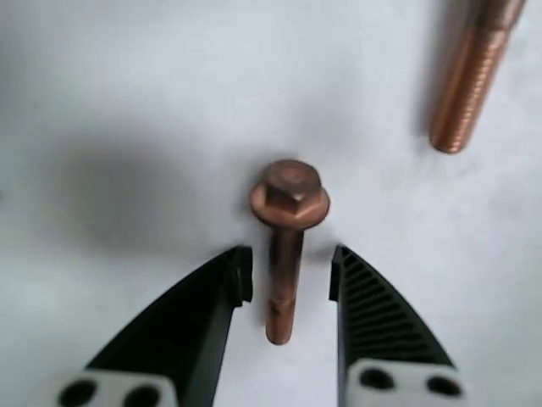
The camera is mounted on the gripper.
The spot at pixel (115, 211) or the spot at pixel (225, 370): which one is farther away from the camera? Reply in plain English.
The spot at pixel (225, 370) lies farther out.
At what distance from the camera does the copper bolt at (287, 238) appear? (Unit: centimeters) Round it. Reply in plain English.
That's 12 centimeters.
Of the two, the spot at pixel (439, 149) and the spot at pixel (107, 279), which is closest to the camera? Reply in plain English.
The spot at pixel (439, 149) is closest.
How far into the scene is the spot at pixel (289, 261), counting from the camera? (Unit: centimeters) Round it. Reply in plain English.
Somewhere near 13 centimeters.
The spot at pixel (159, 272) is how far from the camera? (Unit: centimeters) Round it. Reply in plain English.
About 14 centimeters from the camera.
